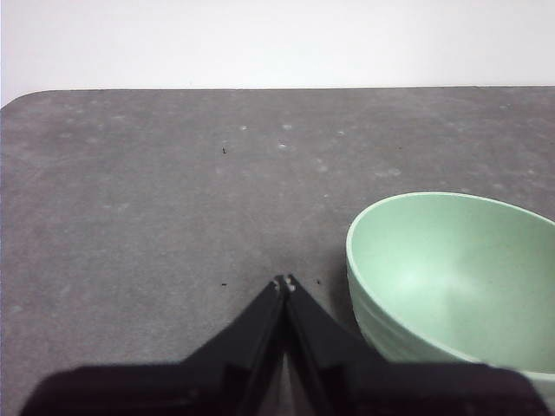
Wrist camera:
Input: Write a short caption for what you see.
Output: Gripper near a bowl on a table
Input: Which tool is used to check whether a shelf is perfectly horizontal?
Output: A spirit level
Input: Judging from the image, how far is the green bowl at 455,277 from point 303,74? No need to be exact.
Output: 58 centimetres
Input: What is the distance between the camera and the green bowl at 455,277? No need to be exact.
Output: 29 centimetres
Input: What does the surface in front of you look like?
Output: It is a flat, dark grey tabletop with a few small specks and pale marks.
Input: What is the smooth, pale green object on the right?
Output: A bowl
